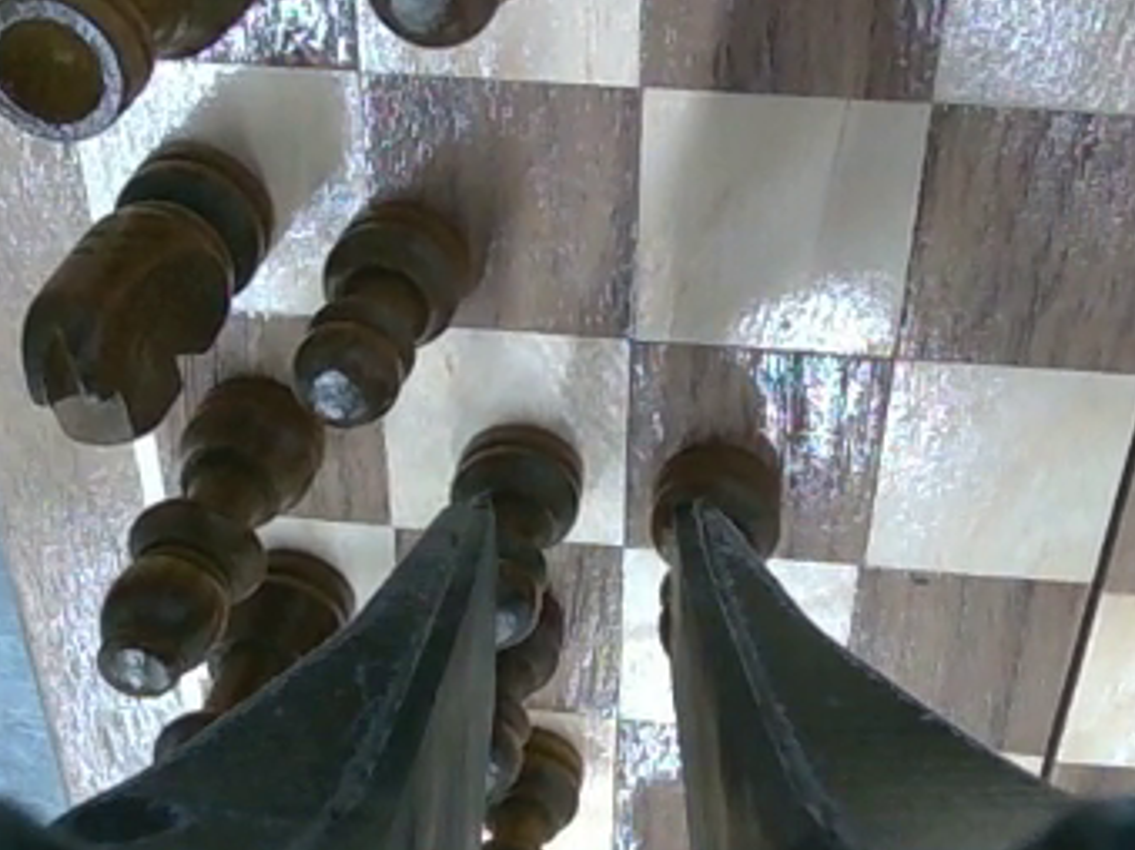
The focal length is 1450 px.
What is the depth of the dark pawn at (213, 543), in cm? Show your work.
Physical span ≈ 1.4 cm
Edge pixels: (152, 510), (264, 571)
Span in the image = sqrt((264 - 152)^2 + (571 - 510)^2) = 128 px
Depth = focal length * physical span / span in the image = 1450 * 1.4 / 128 = 15.9 cm
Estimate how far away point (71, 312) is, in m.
0.131
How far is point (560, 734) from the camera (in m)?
0.202
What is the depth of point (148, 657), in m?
0.144
